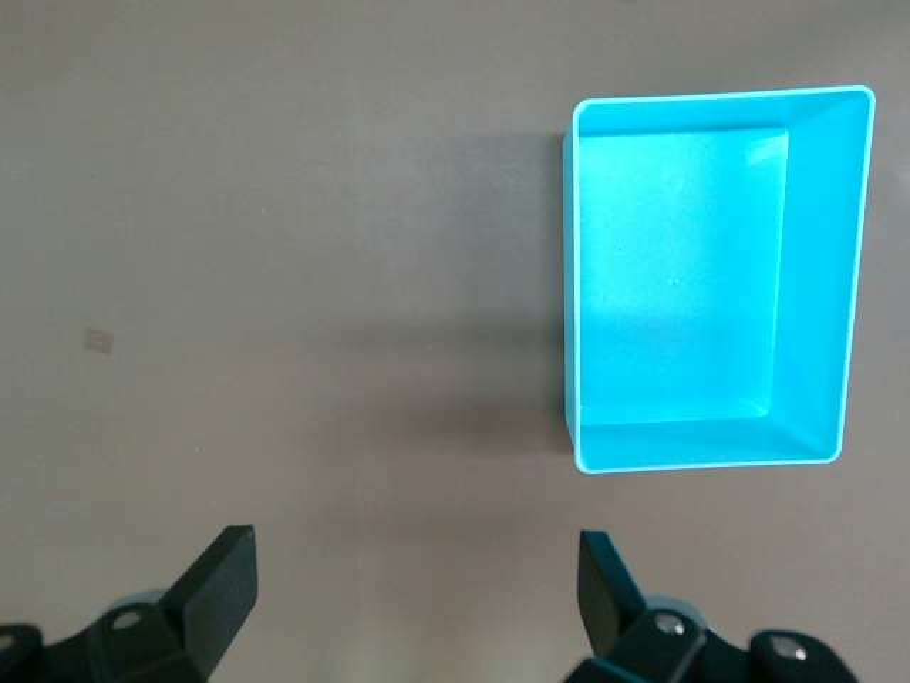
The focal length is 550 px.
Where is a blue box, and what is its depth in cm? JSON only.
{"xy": [822, 285], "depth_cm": 50.1}
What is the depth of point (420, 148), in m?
0.54
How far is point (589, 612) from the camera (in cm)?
13.5
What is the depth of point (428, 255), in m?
0.56
